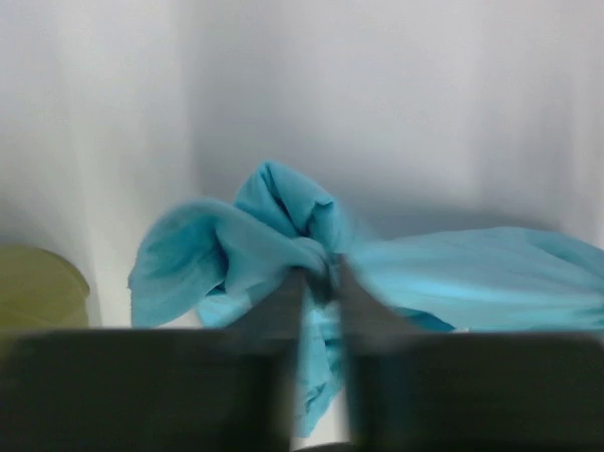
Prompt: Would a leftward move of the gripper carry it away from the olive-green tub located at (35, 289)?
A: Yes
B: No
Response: B: No

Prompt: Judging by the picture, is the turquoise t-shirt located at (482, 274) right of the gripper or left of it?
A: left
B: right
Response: B: right

